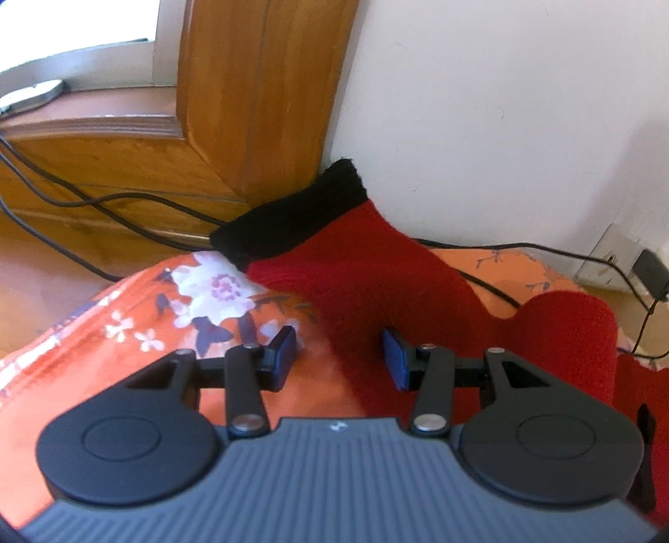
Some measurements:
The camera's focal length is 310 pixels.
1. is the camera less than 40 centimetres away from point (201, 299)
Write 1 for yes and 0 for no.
1
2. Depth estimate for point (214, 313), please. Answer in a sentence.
The distance from the camera to point (214, 313) comes out to 17.0 centimetres.
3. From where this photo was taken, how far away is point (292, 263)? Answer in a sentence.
Along the camera's viewing axis, point (292, 263) is 18.8 centimetres out.
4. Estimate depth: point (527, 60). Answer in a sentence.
The range from the camera to point (527, 60) is 15.8 centimetres.
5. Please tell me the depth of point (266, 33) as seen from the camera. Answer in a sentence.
From the lens, point (266, 33) is about 13.4 centimetres away.
